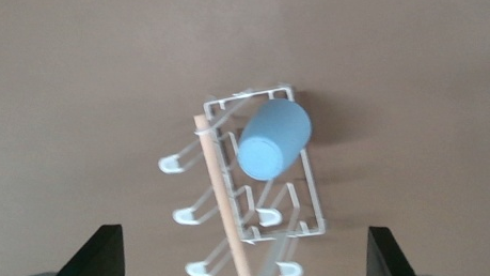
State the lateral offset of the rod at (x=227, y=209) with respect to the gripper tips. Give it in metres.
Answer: Approximately 0.04 metres to the left.
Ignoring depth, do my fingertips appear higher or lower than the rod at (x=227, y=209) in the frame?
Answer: In the frame, the fingertips appear lower than the rod at (x=227, y=209).
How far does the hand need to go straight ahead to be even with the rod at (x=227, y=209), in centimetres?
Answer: Something like 29 centimetres.
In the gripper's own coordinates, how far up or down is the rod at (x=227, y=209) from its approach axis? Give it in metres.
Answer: Shift 0.09 metres down.
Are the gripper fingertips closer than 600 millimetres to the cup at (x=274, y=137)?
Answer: Yes.
